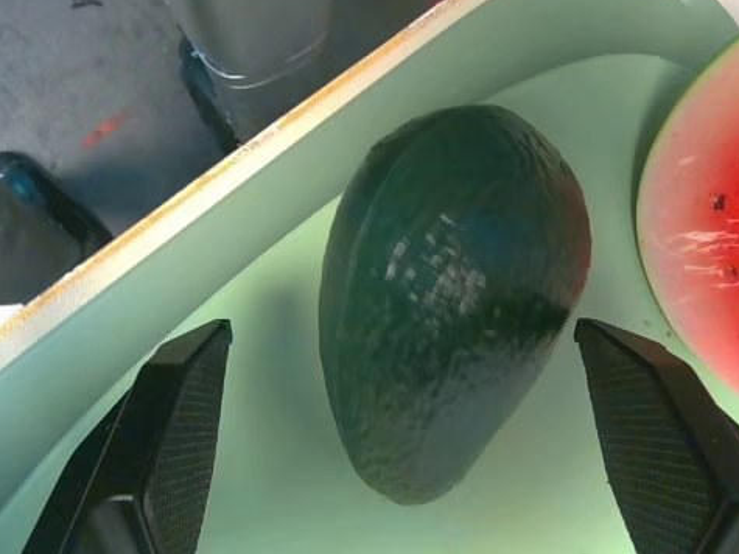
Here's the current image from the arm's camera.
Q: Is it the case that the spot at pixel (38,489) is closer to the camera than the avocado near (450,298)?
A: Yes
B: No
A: B: No
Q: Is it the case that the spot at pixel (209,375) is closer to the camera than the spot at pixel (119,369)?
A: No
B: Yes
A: B: Yes
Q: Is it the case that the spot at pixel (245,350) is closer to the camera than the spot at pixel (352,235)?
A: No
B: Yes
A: A: No
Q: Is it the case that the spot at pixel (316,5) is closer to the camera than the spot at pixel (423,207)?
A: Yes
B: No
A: B: No
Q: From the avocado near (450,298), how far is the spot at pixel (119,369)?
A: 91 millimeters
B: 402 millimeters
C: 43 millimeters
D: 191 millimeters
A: A: 91 millimeters
